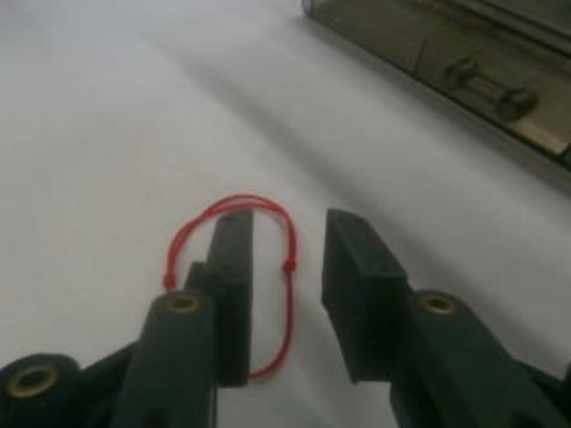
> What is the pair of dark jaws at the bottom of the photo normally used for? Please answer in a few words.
Gripping and holding objects.
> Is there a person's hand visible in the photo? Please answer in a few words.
No, none is visible.
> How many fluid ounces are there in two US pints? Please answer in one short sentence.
There are 32 US fluid ounces in two US pints.
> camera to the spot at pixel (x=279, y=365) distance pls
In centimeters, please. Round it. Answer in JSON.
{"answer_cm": 12}
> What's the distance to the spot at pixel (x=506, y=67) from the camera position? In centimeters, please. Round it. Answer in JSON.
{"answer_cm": 16}
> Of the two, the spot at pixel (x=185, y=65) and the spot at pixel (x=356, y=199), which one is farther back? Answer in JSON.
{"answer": "spot at pixel (x=185, y=65)"}
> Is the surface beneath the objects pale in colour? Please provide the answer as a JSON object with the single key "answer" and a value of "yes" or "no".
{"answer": "yes"}
